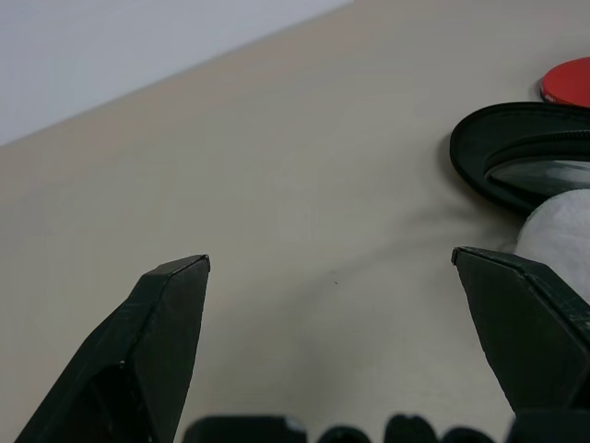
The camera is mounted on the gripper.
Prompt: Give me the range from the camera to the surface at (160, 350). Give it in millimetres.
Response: That's 67 millimetres.

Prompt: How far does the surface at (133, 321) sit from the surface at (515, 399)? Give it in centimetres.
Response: Roughly 7.9 centimetres.

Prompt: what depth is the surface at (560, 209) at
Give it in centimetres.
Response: 16.9 centimetres, roughly.

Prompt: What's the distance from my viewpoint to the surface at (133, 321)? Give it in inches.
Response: About 2.5 inches from the camera.

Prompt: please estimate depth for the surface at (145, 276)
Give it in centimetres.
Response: That's 7.8 centimetres.

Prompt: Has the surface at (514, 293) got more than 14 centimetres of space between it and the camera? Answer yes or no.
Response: No.

